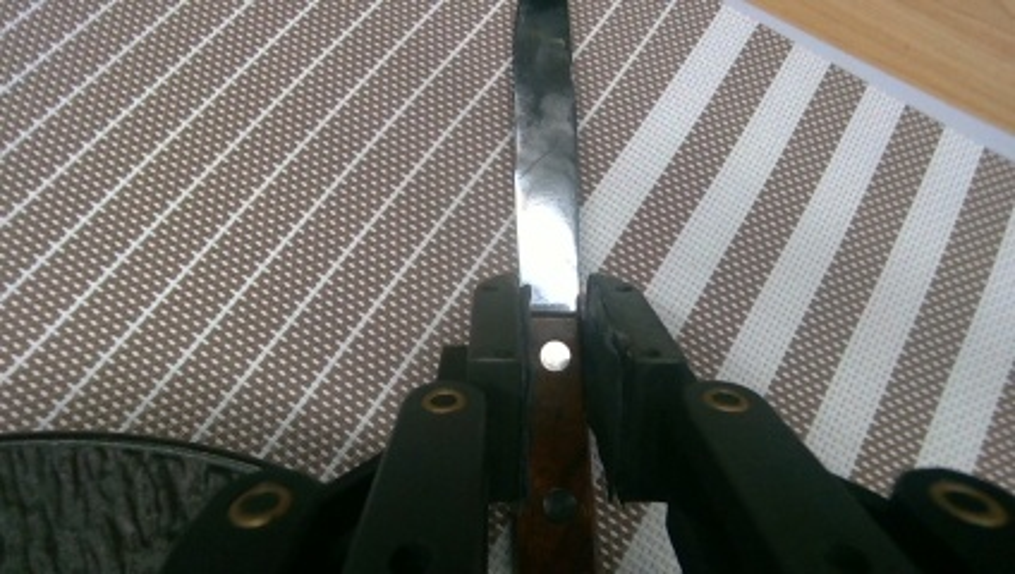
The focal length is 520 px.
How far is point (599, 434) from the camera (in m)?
0.082
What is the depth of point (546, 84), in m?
0.110
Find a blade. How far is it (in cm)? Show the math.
Location: (544, 89)
Endpoints: (518, 156), (575, 156)
Size in pixels = 575 - 518 = 57 px
Real size: about 1.1 cm
Depth = focal length * real size / size in pixels = 520 * 1.1 / 57 = 10.0 cm
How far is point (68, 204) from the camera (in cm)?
11.4
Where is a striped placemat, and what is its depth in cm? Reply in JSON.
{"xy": [259, 226], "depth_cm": 11.7}
